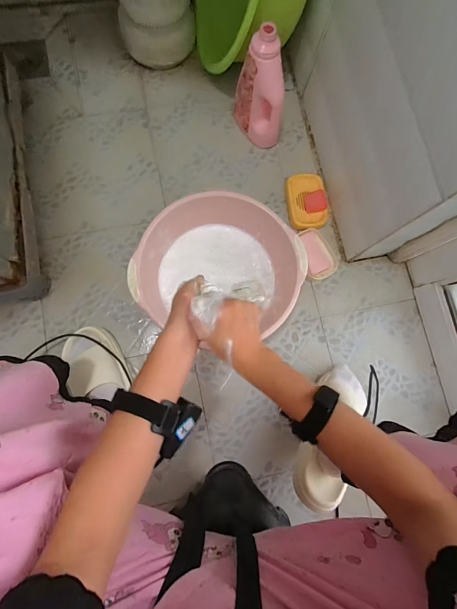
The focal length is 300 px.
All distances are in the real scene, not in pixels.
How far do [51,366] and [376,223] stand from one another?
0.60 m

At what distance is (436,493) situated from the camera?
0.27 metres

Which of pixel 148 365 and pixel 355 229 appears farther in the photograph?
pixel 355 229

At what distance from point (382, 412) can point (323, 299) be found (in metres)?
0.27

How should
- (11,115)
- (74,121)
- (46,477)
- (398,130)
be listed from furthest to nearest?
(74,121), (11,115), (398,130), (46,477)

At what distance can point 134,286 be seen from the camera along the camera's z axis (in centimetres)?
52.9

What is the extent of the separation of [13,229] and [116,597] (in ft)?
1.91

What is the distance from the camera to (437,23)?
371 millimetres

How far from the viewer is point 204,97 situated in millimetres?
744

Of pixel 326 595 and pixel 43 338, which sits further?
pixel 43 338

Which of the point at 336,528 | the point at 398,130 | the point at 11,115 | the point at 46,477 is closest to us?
the point at 46,477

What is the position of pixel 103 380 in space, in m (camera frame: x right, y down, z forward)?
(-0.234, 0.142, 0.553)

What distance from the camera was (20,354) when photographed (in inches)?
23.97

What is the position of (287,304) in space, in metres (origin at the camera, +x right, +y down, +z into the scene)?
(0.111, 0.000, 0.560)

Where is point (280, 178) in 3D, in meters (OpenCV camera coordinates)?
(0.126, -0.305, 0.719)

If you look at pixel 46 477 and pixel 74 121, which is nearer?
pixel 46 477

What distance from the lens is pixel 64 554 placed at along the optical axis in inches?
9.26

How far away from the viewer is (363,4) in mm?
483

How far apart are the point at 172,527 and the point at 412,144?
2.086ft

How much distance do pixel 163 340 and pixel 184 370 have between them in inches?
1.86

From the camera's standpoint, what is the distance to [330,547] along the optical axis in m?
0.34

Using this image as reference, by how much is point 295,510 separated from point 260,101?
855mm

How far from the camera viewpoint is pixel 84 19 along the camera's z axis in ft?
2.44
